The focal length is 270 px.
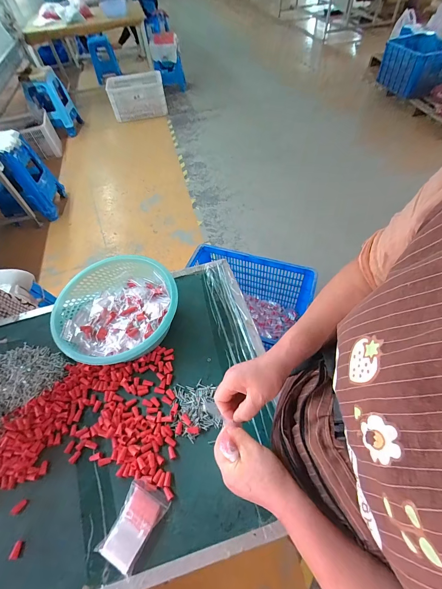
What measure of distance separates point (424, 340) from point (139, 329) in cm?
51.5

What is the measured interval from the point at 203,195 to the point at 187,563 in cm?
221.8

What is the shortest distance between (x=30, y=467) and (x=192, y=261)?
3.367 feet

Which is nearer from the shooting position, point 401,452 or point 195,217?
point 401,452

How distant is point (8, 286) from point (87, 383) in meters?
0.81

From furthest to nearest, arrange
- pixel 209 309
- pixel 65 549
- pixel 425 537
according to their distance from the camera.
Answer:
pixel 209 309 > pixel 65 549 > pixel 425 537

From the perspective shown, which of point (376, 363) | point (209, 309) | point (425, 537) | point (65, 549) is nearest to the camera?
point (425, 537)

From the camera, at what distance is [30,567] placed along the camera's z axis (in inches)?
17.66

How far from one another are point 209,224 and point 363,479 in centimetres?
195.1

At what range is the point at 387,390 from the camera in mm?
203

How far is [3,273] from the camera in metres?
1.11

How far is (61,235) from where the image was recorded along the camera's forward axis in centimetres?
210.4

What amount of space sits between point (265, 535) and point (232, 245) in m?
1.70

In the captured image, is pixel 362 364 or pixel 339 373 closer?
pixel 362 364

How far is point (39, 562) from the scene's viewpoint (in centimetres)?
45.4

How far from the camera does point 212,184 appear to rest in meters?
2.36

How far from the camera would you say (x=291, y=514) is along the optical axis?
0.988 ft

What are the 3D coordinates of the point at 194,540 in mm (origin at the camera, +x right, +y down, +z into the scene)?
(-44, 404, 444)

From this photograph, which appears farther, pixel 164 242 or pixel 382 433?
pixel 164 242

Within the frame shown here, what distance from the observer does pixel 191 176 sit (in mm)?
2348

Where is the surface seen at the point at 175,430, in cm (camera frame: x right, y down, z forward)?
(-9.0, 26.8, 53.4)

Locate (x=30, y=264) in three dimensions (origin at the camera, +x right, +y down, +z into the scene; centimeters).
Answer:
(-147.9, -23.4, 210.0)

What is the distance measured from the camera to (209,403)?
0.56m
